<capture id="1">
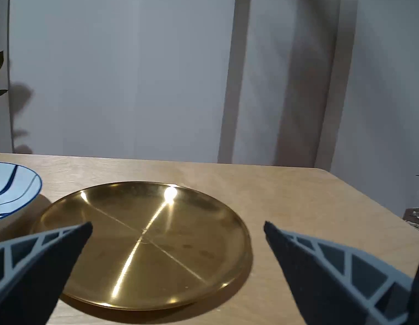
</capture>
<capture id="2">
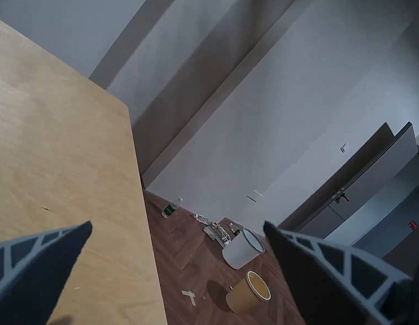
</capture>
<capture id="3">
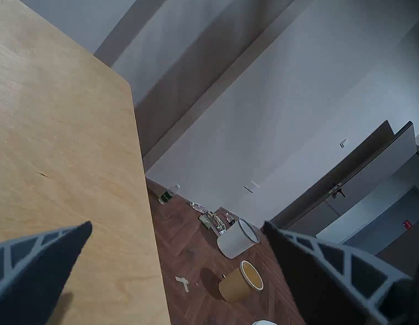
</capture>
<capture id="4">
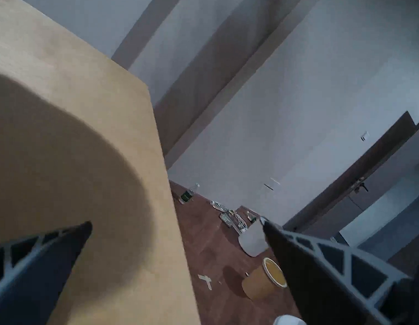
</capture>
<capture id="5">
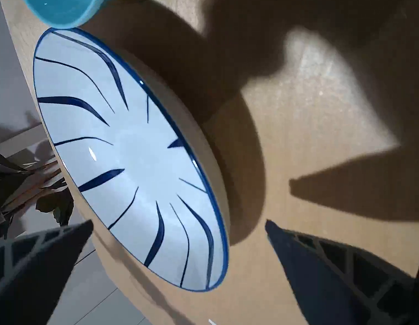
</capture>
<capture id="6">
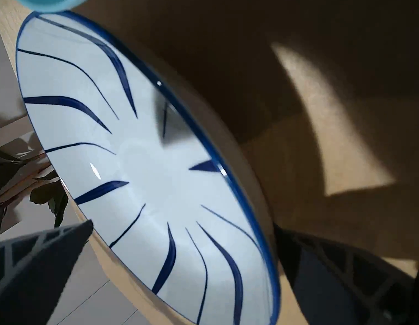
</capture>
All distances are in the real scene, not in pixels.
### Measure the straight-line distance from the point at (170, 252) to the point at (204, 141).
approximately 0.15 m

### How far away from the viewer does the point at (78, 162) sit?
approximately 0.21 m

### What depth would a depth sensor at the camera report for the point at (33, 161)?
approximately 1.27 m

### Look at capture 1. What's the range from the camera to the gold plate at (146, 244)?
approximately 0.27 m

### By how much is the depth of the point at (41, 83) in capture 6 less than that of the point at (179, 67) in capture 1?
1.28 m

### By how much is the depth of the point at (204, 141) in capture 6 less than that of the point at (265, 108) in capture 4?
1.93 m

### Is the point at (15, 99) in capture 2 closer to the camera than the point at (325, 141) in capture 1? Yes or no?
yes

